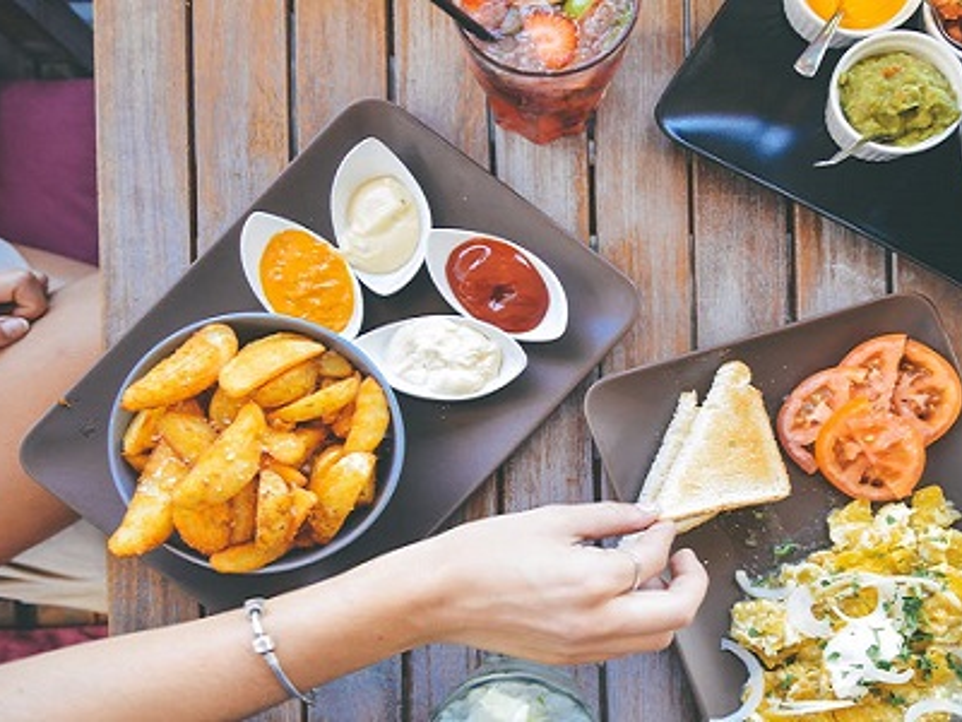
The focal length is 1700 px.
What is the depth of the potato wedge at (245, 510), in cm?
85.9
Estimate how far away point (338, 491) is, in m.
0.855
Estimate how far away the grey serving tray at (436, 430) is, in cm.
92.2
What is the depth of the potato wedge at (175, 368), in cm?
85.4
